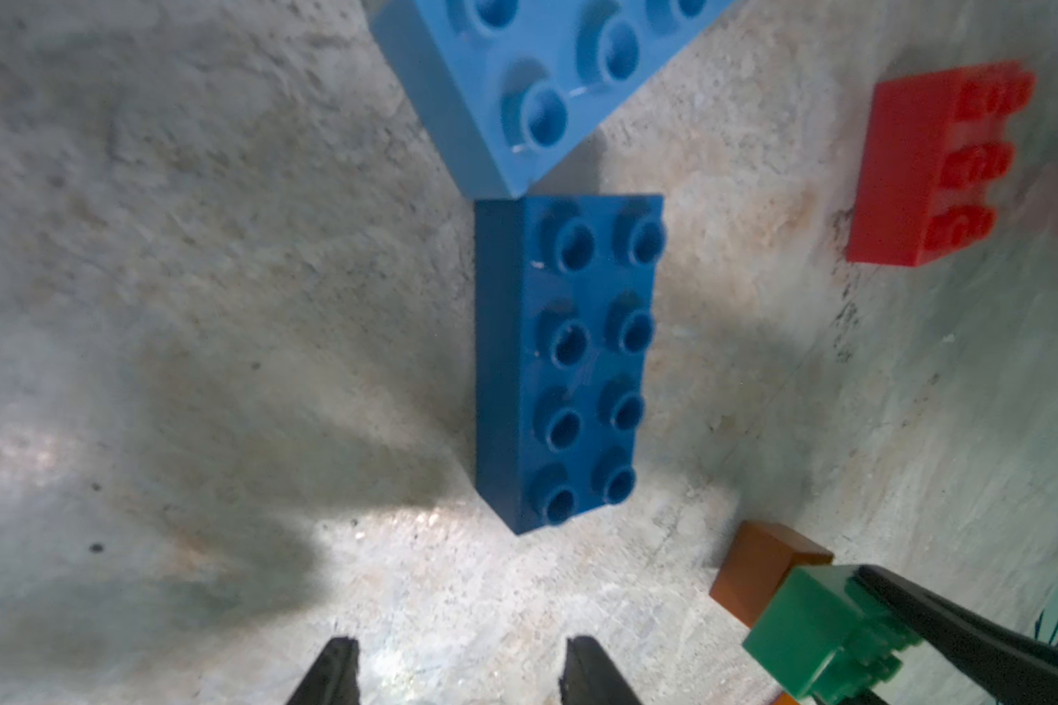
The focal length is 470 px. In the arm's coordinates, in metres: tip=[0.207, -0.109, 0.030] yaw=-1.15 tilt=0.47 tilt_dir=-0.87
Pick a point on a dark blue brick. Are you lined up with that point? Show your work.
Dark blue brick: pixel (568, 365)
Going straight down, the gripper lands at: (417, 575)
Offset right in the picture: about 0.023 m
Offset up in the picture: about 0.053 m
Picture right, in the arm's axes = (cos(yaw), sin(yaw)) = (cos(-1.15), sin(-1.15)) = (0.408, -0.913)
Picture up, in the arm's axes = (-sin(yaw), cos(yaw)) = (0.913, 0.408)
Move = offset right * picture right + offset up * picture up = 0.023 * (0.408, -0.913) + 0.053 * (0.913, 0.408) = (0.058, 0.001) m
New position = tip + move = (0.207, -0.109) + (0.058, 0.001) = (0.265, -0.108) m
Distance to move = sqrt(0.058^2 + 0.001^2) = 0.058 m
Lined up (within 0.02 m)? 0.058 >= 0.02, so no
